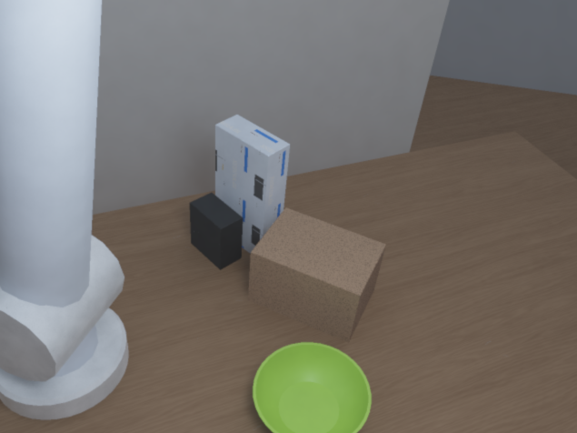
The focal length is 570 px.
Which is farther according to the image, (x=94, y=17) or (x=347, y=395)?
(x=347, y=395)

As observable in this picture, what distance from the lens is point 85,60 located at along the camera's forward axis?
0.368m

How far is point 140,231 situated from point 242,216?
156mm

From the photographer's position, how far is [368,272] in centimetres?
66.8

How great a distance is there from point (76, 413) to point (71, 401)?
0.077 ft

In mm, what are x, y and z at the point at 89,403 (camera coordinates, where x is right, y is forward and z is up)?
(-207, 596, -194)

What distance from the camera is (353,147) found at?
4.583ft

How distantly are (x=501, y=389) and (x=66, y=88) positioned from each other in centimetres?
56.7

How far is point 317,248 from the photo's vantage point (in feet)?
2.269

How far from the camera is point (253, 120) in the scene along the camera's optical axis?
1.222 m

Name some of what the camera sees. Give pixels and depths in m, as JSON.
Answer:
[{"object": "bowl", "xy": [312, 395], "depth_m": 0.634}, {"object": "box", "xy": [314, 273], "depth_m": 0.660}]

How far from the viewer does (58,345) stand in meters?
0.521

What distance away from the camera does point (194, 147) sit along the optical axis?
1206mm

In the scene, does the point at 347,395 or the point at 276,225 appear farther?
the point at 276,225

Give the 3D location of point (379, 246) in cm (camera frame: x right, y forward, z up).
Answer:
(11.2, 70.3, -3.8)

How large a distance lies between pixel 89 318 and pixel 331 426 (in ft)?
0.898

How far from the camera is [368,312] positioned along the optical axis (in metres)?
0.736
